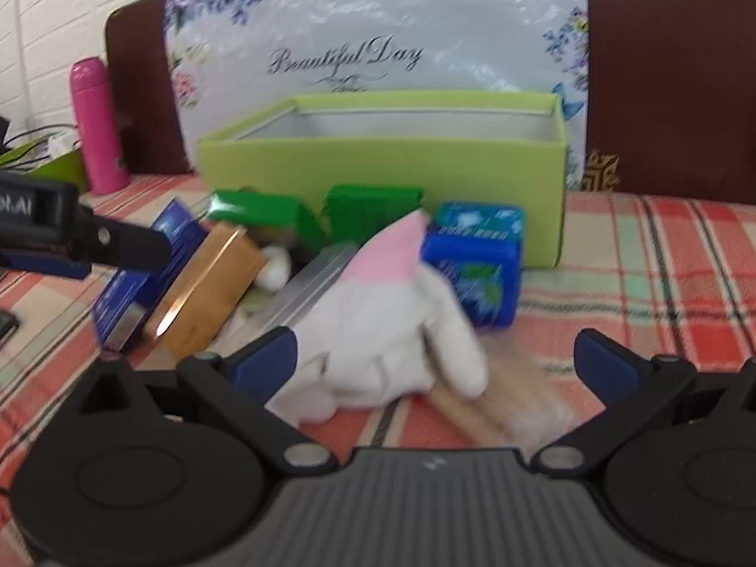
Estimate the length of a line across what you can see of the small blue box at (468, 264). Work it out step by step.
Physical span ≈ 4.9 cm
Edge pixels: (427, 262), (521, 267)
Span in the image = √((521 - 427)² + (267 - 262)²) = 94 px
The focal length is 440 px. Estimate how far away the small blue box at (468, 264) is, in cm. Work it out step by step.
Distance = focal length × physical span / span in the image = 440 × 4.9 / 94 = 22.9 cm
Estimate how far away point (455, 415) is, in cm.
18.0
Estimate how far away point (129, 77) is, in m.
0.475
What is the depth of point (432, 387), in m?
0.192
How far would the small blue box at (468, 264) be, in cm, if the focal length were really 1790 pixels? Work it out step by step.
Distance = focal length × physical span / span in the image = 1790 × 4.9 / 94 = 93.3 cm
